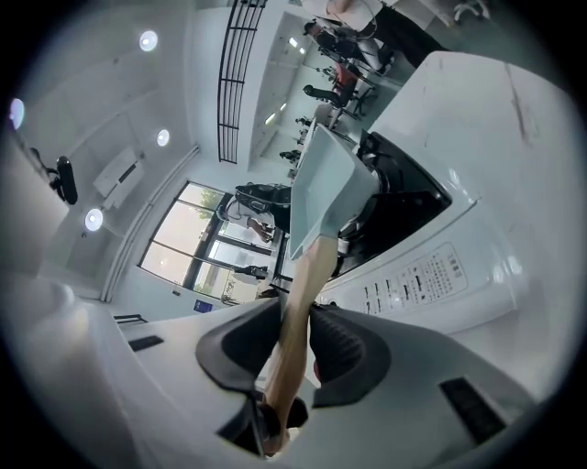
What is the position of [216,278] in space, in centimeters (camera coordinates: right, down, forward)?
(-224.7, 137.1, 358.7)

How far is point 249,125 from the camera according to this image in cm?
358.5

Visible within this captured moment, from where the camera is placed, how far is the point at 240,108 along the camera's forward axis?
122.35 inches

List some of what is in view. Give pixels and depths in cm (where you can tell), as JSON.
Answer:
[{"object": "pan", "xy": [326, 188]}, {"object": "handle", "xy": [298, 311], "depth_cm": 9.5}]

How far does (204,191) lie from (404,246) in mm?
5853

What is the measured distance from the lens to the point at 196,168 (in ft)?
15.056

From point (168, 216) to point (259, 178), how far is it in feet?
11.999

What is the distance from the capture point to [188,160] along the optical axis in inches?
167.97

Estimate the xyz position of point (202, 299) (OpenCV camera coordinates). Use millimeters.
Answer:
(-2508, 1837, 3131)

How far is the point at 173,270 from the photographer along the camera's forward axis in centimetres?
319.2

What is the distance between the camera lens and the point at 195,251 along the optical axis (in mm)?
3672

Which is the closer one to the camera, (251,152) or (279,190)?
(279,190)

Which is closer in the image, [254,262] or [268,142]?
[254,262]

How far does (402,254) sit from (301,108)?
6.097 metres

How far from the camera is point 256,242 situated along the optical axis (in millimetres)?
4446

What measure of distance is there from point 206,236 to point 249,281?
6.570ft

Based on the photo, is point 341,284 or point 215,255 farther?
point 215,255

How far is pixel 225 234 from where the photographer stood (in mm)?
4216
